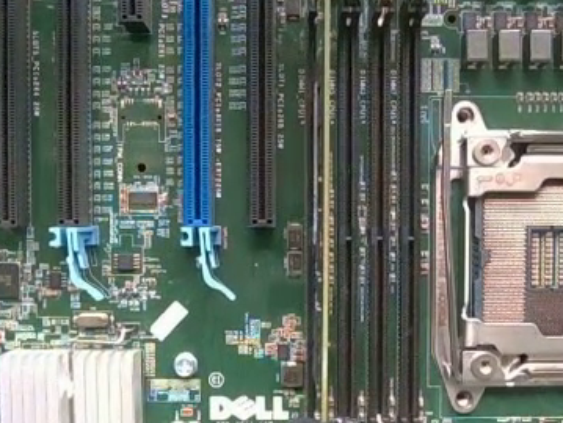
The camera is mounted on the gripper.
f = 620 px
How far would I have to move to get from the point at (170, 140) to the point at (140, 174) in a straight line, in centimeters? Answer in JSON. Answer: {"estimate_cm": 1.5}
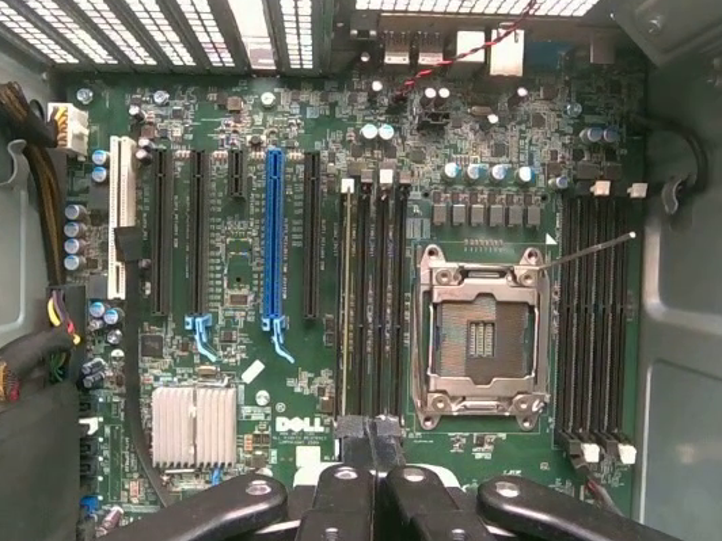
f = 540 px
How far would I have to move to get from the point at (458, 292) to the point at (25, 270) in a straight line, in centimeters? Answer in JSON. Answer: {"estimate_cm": 22.5}
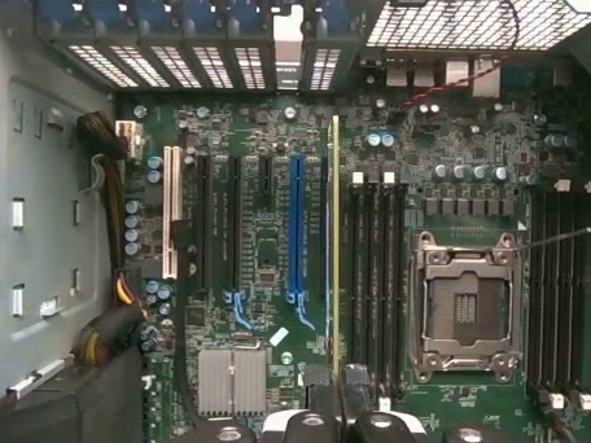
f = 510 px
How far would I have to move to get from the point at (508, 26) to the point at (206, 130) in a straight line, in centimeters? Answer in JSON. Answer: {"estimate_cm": 19.3}
